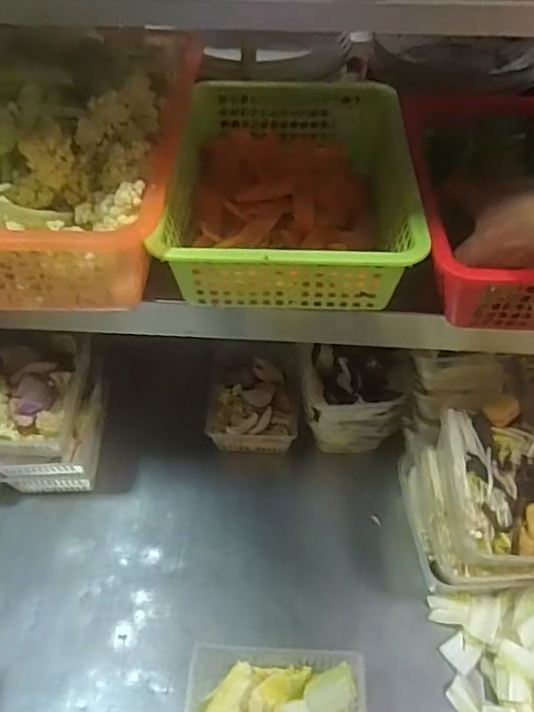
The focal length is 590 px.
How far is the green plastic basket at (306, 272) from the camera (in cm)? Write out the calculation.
Endpoints: (147, 245), (430, 245)
Real size: about 24.7 cm
Size in the image = 430 - 147 = 283 px
Depth = focal length * real size / size in the image = 590 * 24.7 / 283 = 51.5 cm
